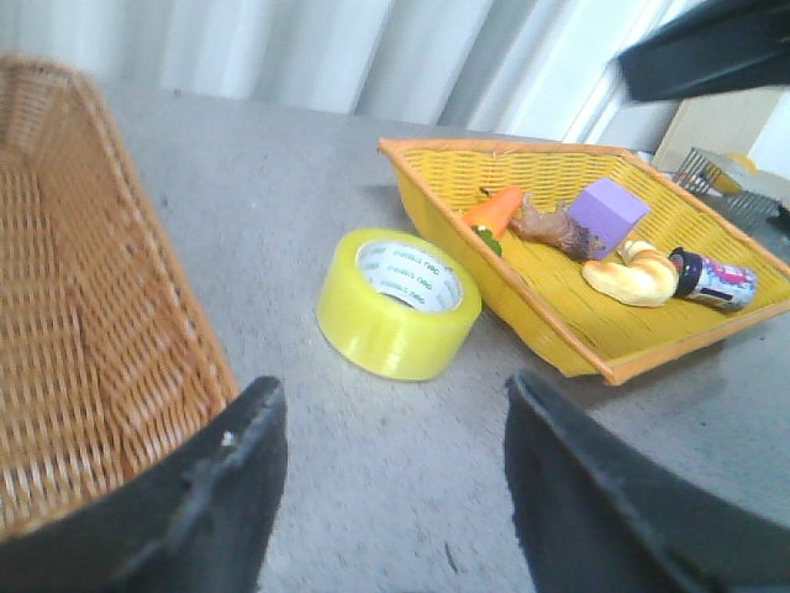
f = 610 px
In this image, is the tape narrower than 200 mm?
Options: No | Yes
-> Yes
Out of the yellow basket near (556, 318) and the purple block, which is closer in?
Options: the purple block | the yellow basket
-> the yellow basket
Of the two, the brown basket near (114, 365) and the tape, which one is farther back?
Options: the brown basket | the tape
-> the tape
